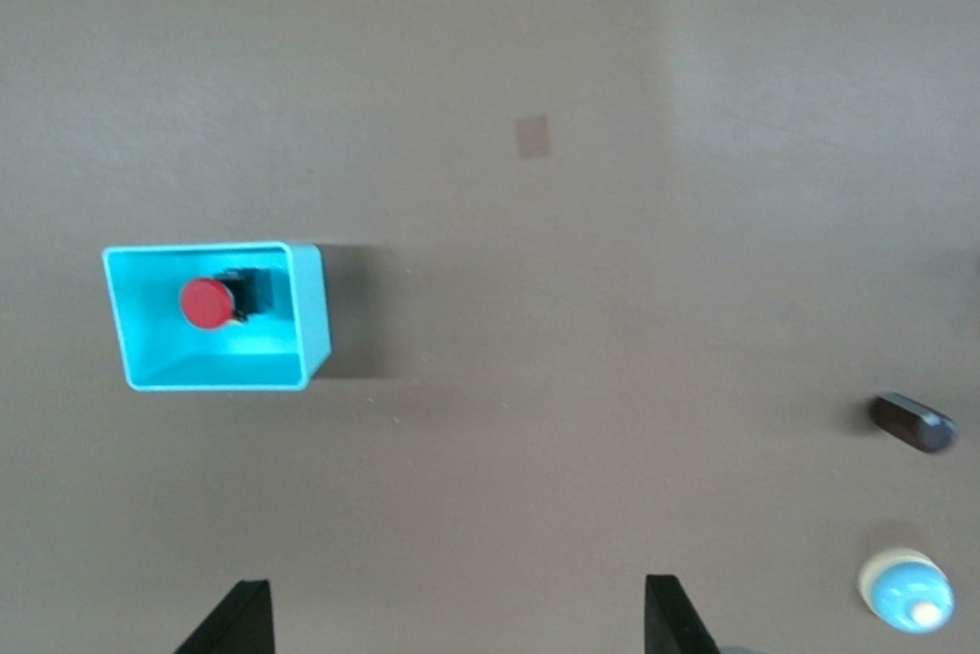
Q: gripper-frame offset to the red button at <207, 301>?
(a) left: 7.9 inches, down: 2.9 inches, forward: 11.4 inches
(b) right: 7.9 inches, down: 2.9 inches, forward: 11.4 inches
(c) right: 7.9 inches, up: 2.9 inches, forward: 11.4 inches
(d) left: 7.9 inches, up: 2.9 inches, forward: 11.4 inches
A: d
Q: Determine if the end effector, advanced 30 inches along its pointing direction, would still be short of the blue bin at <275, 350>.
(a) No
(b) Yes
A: a
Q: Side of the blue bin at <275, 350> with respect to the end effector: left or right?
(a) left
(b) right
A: a
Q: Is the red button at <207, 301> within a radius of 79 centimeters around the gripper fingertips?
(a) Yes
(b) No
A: a
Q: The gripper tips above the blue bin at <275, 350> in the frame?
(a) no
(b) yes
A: a
